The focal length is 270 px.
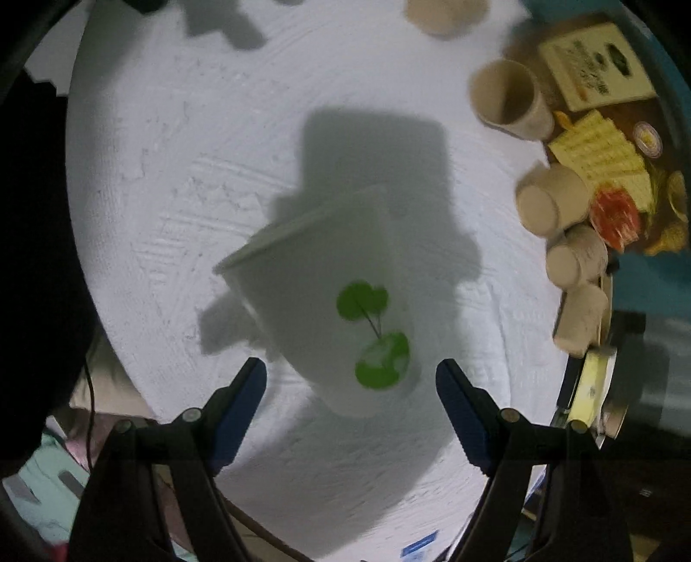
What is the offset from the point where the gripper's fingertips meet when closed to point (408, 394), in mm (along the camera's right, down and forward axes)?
(44, 42, 58)

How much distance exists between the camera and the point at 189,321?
0.417 ft

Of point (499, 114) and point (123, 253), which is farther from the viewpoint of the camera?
point (499, 114)

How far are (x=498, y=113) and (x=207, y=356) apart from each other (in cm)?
34.0

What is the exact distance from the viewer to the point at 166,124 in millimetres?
106

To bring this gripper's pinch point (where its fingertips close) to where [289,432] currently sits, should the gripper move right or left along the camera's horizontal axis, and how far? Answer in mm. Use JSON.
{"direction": "left", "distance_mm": 40}

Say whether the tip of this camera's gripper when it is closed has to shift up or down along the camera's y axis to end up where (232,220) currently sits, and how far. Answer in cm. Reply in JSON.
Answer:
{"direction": "up", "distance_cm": 7.5}

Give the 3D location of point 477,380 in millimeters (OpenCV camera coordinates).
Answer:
(121, 84, 220)

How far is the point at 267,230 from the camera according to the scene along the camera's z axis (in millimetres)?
139

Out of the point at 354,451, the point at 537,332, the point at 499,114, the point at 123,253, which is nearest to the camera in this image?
the point at 123,253

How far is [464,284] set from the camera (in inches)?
7.86

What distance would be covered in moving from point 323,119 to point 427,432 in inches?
9.99

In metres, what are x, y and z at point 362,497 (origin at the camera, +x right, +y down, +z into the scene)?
(0.012, 0.184, 0.185)

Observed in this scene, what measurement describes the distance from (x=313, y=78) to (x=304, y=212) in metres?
0.099

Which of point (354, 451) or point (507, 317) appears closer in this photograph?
point (354, 451)

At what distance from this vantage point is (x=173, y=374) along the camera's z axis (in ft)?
0.409

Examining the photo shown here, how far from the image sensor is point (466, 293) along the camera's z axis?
20.1 centimetres

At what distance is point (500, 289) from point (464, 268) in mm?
59

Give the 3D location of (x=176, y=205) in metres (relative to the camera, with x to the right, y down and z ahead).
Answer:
(-0.094, -0.047, 0.118)

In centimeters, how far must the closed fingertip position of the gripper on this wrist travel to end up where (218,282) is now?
8.3

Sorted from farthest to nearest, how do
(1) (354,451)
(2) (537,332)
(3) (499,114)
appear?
(2) (537,332), (3) (499,114), (1) (354,451)

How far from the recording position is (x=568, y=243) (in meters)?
0.229

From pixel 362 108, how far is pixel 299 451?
0.791 ft

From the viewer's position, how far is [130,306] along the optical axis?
11.2cm

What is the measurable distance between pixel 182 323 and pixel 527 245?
314mm

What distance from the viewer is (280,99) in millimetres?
130
